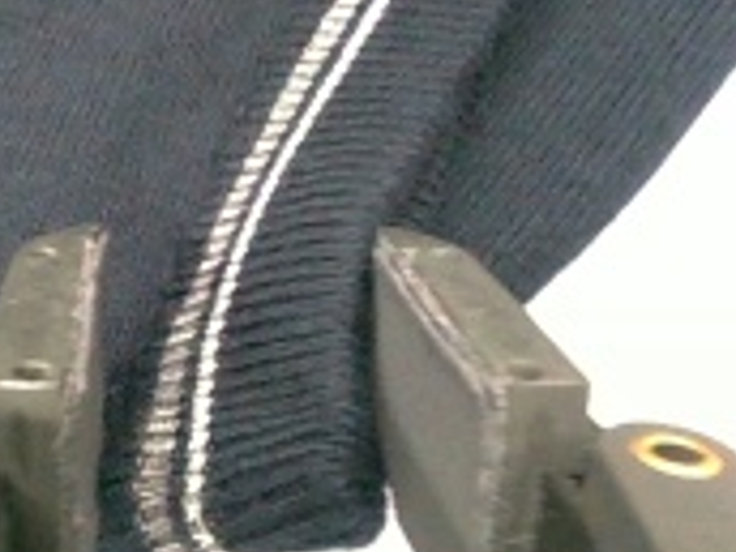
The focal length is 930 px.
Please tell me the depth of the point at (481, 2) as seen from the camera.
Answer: 112 mm
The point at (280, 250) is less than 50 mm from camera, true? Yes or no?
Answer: No
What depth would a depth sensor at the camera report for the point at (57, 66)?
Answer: 115 mm
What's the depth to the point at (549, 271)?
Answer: 105 mm
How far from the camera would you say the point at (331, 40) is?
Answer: 108 mm
